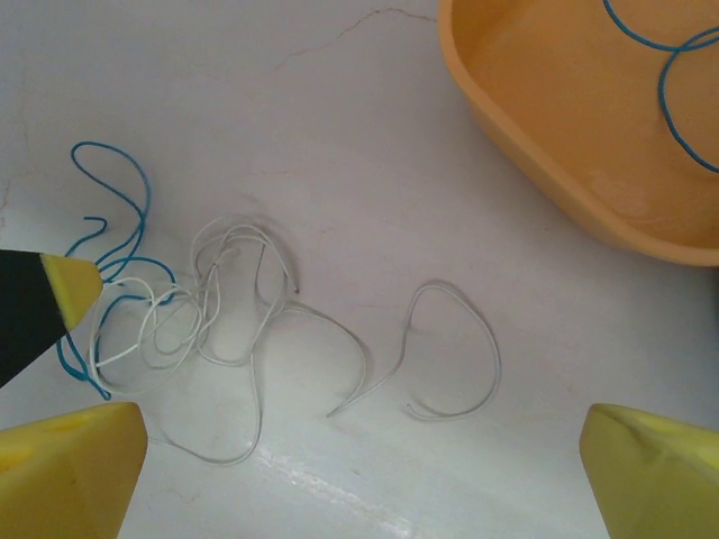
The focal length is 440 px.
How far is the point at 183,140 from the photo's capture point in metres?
0.27

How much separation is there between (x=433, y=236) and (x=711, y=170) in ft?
0.42

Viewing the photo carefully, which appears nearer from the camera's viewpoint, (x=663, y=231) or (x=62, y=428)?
(x=62, y=428)

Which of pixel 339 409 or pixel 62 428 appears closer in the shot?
pixel 62 428

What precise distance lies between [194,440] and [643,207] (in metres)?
0.27

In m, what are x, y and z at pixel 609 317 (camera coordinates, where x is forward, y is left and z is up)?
(0.208, -0.120, -0.023)

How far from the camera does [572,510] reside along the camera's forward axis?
0.677 feet

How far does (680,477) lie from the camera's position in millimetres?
67

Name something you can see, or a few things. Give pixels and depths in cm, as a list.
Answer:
- orange tray (528, 146): 16.1 cm

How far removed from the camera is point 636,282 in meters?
0.21

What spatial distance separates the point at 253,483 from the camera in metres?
0.24

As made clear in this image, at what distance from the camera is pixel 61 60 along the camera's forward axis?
0.30 meters

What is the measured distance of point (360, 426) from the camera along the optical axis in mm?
233

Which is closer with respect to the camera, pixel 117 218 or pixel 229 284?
pixel 229 284

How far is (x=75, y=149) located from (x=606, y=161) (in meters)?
0.32

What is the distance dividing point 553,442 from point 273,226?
18.4cm

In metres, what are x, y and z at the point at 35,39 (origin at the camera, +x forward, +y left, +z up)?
(0.306, 0.225, 0.161)

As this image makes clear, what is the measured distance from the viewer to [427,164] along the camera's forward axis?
23.4cm
